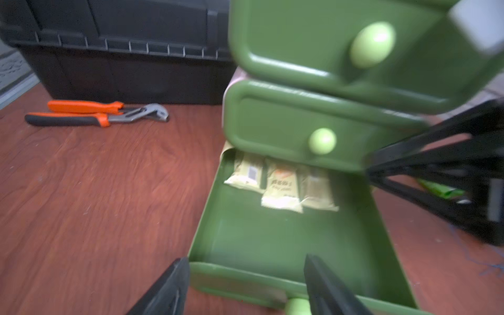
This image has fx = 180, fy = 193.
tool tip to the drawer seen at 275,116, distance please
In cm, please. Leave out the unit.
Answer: 11.4
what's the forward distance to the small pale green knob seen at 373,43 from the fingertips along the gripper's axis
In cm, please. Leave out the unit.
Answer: 7.0
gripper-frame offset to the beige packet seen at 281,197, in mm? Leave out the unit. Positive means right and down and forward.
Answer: 43, 60, 125
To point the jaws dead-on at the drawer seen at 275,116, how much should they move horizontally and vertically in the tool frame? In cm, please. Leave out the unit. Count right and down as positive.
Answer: 2.5, -4.8
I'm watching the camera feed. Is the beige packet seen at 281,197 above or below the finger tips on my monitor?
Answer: Above
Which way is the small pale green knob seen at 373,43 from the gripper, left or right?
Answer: right
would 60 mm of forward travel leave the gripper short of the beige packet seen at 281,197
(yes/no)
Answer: Yes
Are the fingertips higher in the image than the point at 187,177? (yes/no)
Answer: No
